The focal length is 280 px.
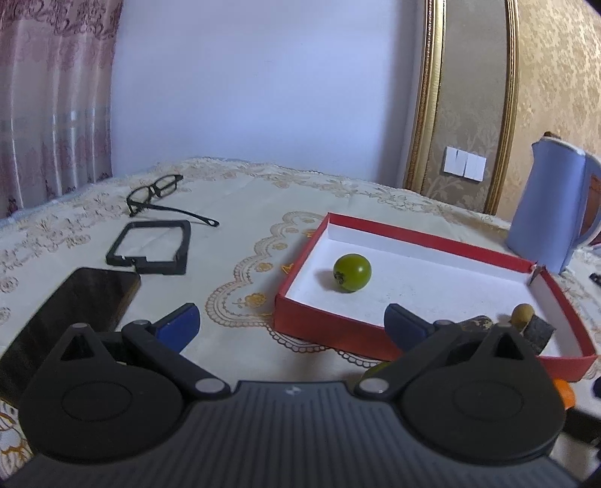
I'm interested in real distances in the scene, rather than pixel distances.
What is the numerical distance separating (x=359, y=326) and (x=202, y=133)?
0.996m

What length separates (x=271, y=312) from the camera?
21.9 centimetres

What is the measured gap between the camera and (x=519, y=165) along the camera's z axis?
0.808 metres

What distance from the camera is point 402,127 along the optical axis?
0.892 metres

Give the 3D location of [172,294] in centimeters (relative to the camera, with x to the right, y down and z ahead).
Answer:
(-10.4, 5.0, 22.4)

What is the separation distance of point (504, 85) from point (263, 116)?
0.912 m

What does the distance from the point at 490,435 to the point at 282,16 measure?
1.109 m

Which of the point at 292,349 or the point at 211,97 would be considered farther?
the point at 211,97

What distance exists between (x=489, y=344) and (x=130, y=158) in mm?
1288

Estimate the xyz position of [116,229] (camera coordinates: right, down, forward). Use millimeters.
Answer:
(-231, -10, 314)

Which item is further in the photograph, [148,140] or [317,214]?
[148,140]

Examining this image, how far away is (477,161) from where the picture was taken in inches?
31.63

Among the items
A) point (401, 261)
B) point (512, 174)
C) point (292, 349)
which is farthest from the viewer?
point (512, 174)

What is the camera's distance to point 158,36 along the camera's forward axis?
0.813 m

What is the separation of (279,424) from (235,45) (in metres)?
1.091

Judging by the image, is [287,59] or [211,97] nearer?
[287,59]

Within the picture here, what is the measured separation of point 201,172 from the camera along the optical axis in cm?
60.5

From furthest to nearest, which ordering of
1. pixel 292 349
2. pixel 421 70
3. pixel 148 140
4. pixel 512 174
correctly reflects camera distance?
pixel 148 140
pixel 512 174
pixel 421 70
pixel 292 349

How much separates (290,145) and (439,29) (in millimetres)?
690

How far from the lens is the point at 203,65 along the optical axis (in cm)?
86.4

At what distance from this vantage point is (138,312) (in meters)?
0.195

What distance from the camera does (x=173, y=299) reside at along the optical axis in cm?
21.8

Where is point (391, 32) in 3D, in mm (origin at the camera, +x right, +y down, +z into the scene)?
(352, -727, 748)
